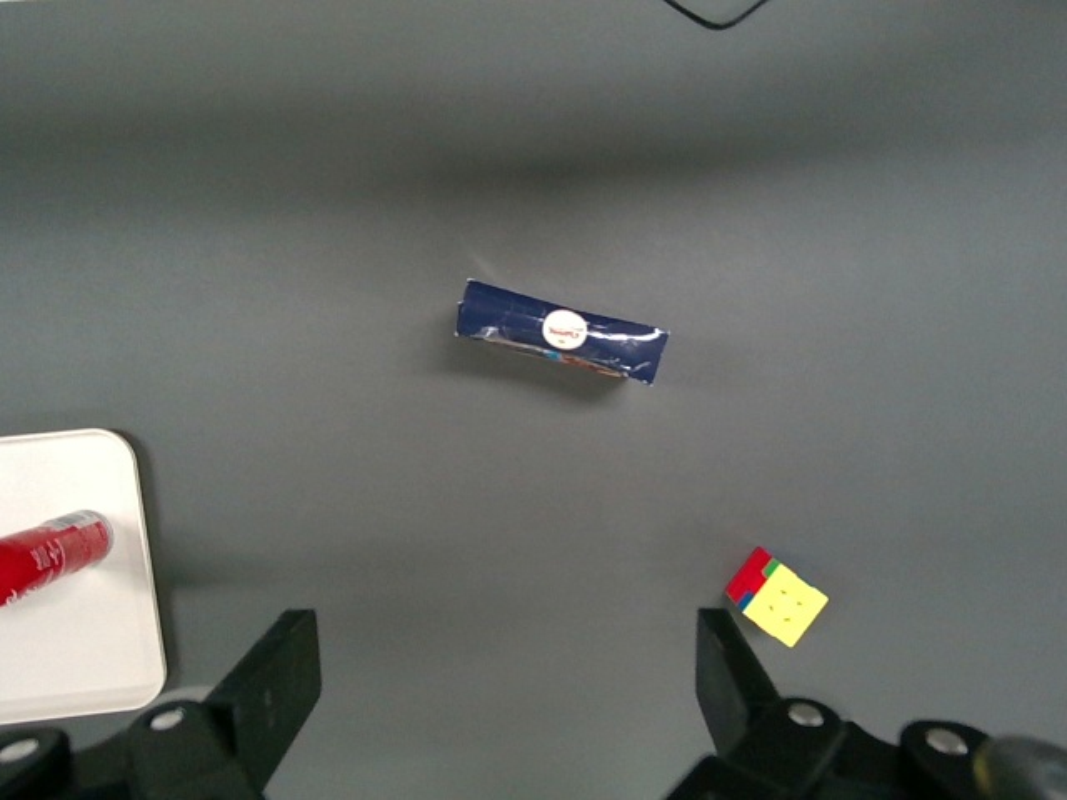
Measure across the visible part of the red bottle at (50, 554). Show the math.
Actual span ≈ 4.3 cm
Opposite edges: (37, 527), (60, 575)
Apparent span = √((60 − 37)² + (575 − 527)²) = 53 px
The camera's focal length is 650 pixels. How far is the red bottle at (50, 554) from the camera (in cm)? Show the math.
Depth = focal length × actual span ÷ apparent span = 650 × 4.3 ÷ 53 = 52.7 cm
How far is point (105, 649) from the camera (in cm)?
60.3
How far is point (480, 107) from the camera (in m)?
0.578
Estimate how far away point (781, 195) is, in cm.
59.3
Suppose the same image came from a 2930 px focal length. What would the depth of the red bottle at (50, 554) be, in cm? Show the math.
Depth = focal length × actual span ÷ apparent span = 2930 × 4.3 ÷ 53 = 237.7 cm
